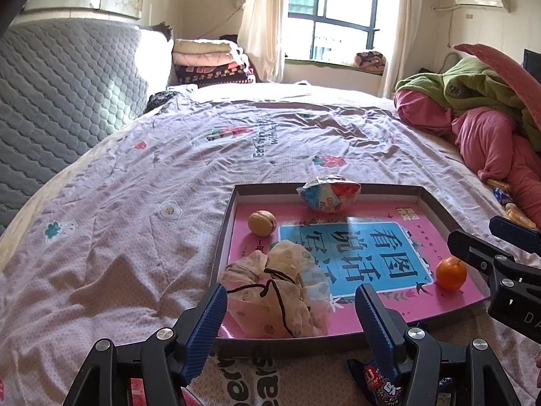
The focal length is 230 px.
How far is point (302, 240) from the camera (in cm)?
27.3
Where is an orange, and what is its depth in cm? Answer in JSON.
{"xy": [451, 272], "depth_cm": 20.1}
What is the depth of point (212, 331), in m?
0.09
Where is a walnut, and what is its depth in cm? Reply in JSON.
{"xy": [262, 222], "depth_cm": 26.2}
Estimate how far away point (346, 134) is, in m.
0.59
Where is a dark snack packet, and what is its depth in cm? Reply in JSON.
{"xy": [376, 386], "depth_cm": 12.8}
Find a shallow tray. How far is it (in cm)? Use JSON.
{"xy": [226, 228], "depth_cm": 25.9}
